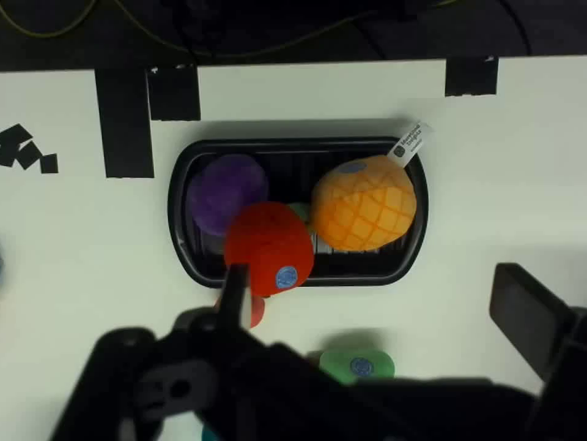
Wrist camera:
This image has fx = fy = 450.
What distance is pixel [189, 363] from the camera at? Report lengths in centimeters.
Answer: 11.1 cm
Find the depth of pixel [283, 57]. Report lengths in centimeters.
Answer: 112.4 cm
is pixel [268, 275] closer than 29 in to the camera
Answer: yes
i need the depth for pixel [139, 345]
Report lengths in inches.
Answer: 4.1 in
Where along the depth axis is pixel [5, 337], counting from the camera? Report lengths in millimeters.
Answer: 512 mm
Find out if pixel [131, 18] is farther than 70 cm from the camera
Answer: yes
